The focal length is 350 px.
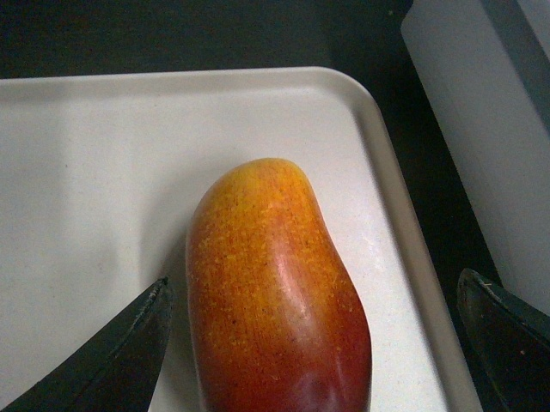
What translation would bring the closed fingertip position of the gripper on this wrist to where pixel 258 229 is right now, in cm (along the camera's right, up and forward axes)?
(-1.7, 1.8, 0.8)

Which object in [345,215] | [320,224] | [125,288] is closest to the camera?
[320,224]

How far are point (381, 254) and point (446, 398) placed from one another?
0.070 m

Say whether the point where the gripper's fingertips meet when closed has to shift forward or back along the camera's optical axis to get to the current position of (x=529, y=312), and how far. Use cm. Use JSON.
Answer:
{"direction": "back", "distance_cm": 2.2}

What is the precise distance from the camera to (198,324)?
4.17 inches

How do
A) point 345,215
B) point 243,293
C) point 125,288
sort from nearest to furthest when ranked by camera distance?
1. point 243,293
2. point 125,288
3. point 345,215

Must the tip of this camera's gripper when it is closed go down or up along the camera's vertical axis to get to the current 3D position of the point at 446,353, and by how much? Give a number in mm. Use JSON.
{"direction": "down", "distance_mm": 42}

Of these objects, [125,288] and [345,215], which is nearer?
[125,288]

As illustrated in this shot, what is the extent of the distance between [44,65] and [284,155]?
0.443 ft

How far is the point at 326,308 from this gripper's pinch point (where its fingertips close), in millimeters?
8

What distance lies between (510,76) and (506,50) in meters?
0.010

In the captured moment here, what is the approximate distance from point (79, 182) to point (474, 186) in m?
0.189

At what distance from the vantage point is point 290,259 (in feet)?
0.342

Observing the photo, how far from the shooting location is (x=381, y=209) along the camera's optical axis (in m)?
0.180

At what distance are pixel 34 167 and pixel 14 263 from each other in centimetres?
4.5

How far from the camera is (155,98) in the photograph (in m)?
0.182

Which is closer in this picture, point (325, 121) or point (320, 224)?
point (320, 224)

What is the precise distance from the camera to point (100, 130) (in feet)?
0.565

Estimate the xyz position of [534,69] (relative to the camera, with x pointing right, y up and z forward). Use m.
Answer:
(0.090, 0.052, 0.124)

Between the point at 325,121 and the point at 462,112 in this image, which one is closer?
the point at 462,112

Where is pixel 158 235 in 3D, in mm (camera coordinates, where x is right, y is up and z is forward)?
(-58, -10, 159)

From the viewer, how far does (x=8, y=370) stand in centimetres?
13.5

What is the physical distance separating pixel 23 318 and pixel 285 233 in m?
0.117

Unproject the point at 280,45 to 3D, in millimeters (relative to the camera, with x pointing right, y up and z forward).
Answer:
(-2, 103, 210)

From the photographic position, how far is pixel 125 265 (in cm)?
15.3

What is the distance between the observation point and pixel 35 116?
0.552ft

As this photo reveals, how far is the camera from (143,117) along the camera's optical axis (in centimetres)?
17.8
